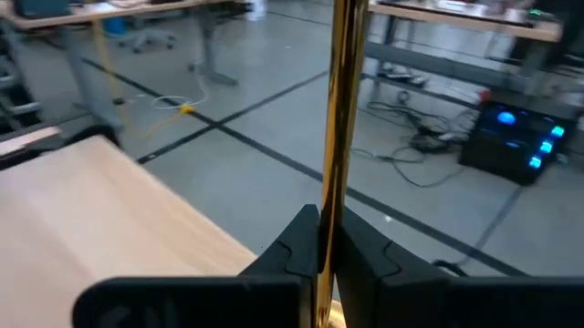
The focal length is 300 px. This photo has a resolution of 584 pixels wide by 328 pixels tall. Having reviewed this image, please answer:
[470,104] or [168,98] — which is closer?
[470,104]

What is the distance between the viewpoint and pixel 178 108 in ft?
8.119

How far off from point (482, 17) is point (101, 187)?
7.150 ft

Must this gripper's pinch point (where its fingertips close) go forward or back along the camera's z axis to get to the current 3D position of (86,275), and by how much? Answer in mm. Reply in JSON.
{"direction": "forward", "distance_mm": 97}

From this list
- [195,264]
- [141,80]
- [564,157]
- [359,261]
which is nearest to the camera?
[359,261]

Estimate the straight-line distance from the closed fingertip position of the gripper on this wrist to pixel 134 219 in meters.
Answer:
0.203

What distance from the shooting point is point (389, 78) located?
2.461 m

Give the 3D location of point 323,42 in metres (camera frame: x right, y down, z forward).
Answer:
(0.424, -1.720, 4.105)

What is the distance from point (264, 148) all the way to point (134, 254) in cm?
184.0

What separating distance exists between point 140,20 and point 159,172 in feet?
10.776

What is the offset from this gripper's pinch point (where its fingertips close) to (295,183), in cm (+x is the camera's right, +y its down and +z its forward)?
(0.2, 8.9, 167.0)

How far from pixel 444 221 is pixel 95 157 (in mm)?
1666

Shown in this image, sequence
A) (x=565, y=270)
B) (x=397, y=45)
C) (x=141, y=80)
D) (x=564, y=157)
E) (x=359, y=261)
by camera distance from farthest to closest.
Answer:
(x=141, y=80)
(x=397, y=45)
(x=564, y=157)
(x=565, y=270)
(x=359, y=261)

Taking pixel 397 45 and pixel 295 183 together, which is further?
pixel 397 45

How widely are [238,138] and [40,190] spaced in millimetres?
1907

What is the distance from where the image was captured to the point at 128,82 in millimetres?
2857

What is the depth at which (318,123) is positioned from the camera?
2.364m

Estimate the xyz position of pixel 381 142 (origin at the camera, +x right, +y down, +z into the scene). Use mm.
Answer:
(652, -170, 2170)

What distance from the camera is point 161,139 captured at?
2.106 m

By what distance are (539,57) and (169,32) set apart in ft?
13.172

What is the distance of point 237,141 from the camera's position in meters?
2.113

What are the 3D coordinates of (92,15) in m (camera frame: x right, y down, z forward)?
(-1.162, -0.874, 1.694)

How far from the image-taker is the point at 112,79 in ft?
9.419

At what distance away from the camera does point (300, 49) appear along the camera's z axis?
12.554 feet

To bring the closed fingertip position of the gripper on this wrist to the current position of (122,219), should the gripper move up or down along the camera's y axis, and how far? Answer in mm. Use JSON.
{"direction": "down", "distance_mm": 27}

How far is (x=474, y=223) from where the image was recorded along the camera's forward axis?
62.26 inches

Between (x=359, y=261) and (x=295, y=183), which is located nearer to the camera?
(x=359, y=261)
